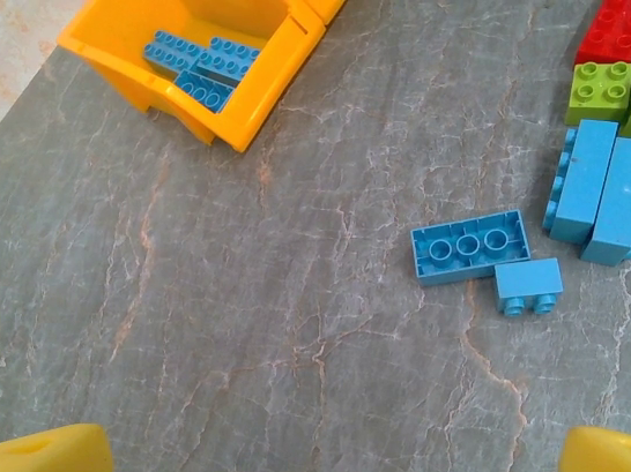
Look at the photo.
Q1. Checking alignment with the orange bin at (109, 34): does the arm go left or right?
A1. left

Q2. Operator check: the blue lego at (617, 237) left or right of TCP?
A2. right

Q3. How much do I need to move up or down, in my own frame, to center the gripper on the orange bin (centimetres)?
A3. 9.2 up

Q4. Measure the gap from the fingertips to the blue brick at (458, 251). Answer in centimetres.
A4. 19.7

